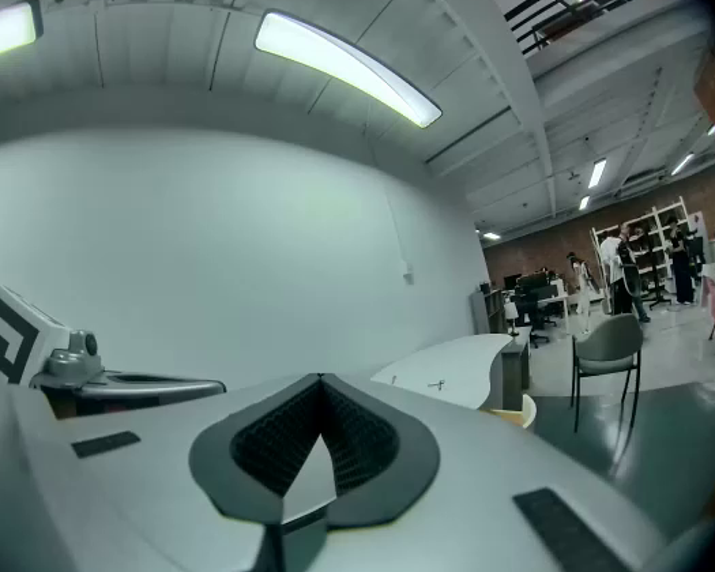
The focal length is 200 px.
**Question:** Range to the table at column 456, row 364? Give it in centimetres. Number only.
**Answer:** 104.0

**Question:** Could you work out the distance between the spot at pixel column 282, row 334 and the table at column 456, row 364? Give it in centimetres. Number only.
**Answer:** 89.2

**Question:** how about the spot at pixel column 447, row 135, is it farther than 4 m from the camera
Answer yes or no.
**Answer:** No

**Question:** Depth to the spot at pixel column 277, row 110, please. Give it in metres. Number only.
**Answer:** 1.023

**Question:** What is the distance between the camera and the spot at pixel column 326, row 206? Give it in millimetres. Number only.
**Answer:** 1131

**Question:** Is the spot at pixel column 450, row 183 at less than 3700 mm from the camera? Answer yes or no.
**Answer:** Yes

